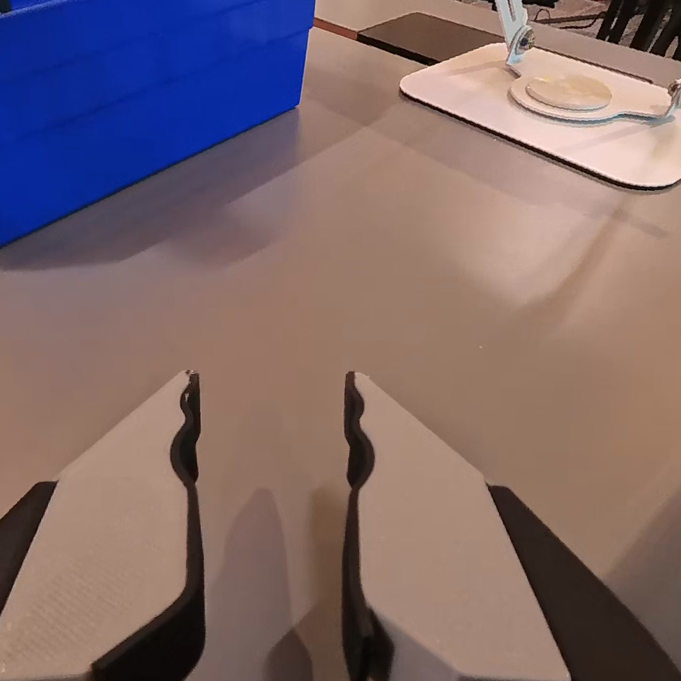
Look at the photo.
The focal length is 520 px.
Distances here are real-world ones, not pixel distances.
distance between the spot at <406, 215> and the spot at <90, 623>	31.1 cm
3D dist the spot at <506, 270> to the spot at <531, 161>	13.3 cm
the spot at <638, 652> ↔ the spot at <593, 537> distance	14.3 cm
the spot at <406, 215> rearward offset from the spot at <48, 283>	7.6 cm
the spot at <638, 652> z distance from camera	6.5 cm
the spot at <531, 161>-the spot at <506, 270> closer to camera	the spot at <506, 270>
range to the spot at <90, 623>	5.9 cm
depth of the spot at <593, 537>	19.3 cm
